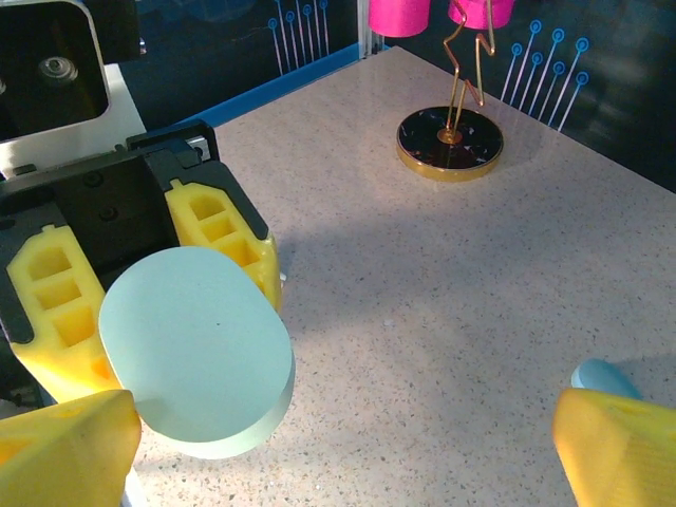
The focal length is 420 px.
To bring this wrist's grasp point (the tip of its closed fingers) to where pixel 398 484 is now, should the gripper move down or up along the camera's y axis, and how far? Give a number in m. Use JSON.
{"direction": "down", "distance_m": 0.163}

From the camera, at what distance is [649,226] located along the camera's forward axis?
1.673ft

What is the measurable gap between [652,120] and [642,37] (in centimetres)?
10.2

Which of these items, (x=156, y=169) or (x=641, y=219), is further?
(x=641, y=219)

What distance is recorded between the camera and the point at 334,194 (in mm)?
579

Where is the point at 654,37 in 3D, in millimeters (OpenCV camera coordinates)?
(367, -257, 478)

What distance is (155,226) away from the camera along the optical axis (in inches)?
6.79

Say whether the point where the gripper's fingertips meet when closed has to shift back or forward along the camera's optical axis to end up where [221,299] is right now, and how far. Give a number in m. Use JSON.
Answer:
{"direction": "forward", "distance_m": 0.019}

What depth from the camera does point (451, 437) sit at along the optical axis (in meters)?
0.379

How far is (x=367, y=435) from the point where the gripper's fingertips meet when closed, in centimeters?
32.1

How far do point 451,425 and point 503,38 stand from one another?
1.868 ft

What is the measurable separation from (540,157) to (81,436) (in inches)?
25.53

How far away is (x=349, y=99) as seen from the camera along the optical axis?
717mm

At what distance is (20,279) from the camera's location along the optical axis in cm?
11.9

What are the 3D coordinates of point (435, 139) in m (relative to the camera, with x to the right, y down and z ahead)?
(0.141, -0.172, 0.604)

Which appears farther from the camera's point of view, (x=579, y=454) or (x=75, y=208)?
(x=75, y=208)

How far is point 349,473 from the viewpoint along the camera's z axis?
0.366 meters

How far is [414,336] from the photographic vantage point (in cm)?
44.2

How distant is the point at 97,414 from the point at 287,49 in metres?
0.810

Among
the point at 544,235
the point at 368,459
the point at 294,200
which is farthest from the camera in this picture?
the point at 294,200

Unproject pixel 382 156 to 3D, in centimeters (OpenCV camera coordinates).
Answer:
(6.5, -15.1, 62.0)

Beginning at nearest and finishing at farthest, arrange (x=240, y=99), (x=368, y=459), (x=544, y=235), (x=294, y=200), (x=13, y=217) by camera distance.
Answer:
(x=13, y=217) → (x=368, y=459) → (x=544, y=235) → (x=294, y=200) → (x=240, y=99)

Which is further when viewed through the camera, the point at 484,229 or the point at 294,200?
the point at 294,200

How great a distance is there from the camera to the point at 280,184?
597 mm

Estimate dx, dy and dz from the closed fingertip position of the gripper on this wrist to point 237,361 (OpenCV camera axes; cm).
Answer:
(-2.7, -0.9, 0.9)

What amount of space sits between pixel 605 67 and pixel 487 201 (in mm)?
230
